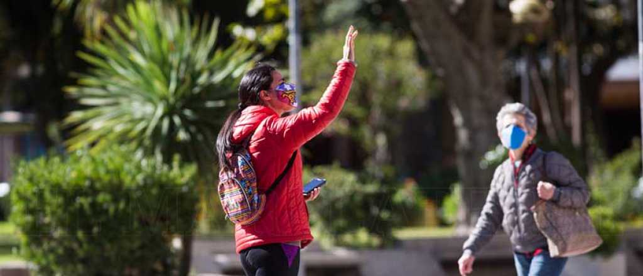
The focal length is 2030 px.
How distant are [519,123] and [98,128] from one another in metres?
9.78

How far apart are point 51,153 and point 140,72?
180cm

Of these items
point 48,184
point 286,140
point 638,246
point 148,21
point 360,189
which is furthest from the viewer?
point 638,246

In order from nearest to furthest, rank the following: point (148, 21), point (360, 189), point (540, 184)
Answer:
1. point (540, 184)
2. point (148, 21)
3. point (360, 189)

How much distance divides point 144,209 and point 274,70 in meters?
8.49

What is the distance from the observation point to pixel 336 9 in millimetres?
47812

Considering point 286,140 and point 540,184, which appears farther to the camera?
point 540,184

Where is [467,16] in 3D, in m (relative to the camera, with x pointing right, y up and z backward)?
(2.09, 1.74, -29.12)

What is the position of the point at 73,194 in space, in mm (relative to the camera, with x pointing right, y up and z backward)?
(-2158, -490, -17703)

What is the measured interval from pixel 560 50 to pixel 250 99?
34796 millimetres

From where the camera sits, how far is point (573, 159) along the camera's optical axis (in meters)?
26.6

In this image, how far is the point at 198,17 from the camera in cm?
3044

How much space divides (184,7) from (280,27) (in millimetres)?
2418

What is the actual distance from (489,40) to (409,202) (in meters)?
4.16

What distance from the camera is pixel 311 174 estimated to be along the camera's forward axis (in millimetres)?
25906

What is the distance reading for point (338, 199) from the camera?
85.4 ft

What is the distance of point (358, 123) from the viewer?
2264 inches

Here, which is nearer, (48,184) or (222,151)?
(222,151)

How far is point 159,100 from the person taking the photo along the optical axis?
66.5ft

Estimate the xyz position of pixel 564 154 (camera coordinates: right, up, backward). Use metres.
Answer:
(3.17, -0.22, -26.50)

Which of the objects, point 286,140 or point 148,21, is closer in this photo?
point 286,140

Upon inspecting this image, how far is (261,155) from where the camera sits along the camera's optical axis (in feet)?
29.6

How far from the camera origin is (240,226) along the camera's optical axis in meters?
9.16
